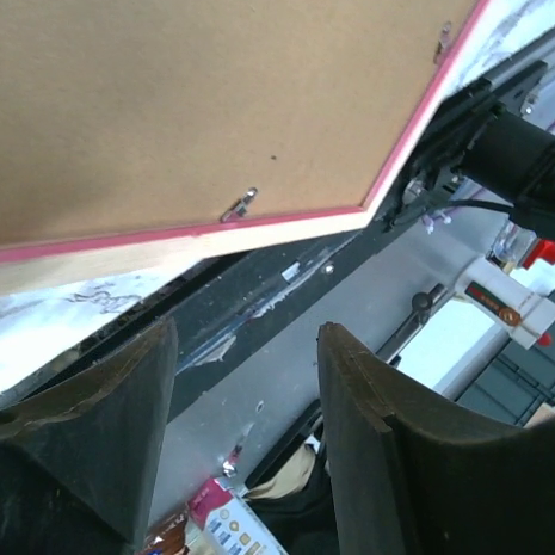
- gripper advance to level with the brown board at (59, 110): 1.7 in
- the small metal clip at (239, 209) offset left or right of the gripper: 0.3 in left
- the brown board L-R distance from jaws: 2.2 in left
